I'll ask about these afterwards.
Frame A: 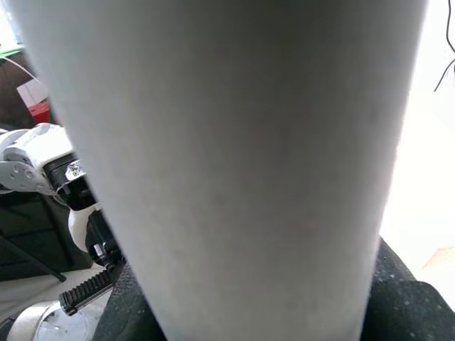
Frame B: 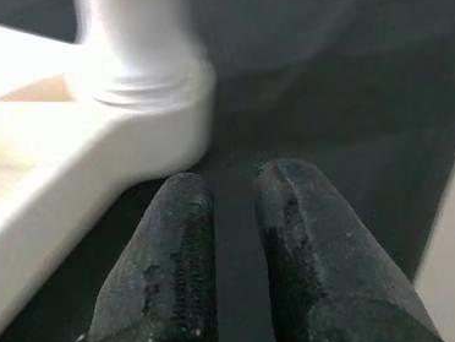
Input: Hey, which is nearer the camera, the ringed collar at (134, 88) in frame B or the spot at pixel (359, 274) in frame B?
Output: The spot at pixel (359, 274) in frame B.
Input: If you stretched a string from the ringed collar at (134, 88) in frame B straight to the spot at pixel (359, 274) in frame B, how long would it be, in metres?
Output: 0.154 m.
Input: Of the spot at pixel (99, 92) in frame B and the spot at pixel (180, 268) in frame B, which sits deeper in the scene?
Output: The spot at pixel (99, 92) in frame B.
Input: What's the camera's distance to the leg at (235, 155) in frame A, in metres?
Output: 0.045 m.
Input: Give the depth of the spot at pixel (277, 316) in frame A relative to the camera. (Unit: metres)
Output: 0.061 m.
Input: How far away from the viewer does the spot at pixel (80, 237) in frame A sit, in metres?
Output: 0.227 m.
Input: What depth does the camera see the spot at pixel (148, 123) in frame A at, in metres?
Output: 0.045 m.
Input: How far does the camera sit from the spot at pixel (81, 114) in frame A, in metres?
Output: 0.048 m.
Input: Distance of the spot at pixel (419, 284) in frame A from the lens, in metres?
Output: 0.063 m.
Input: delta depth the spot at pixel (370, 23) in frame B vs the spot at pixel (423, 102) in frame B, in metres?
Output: 0.084 m.
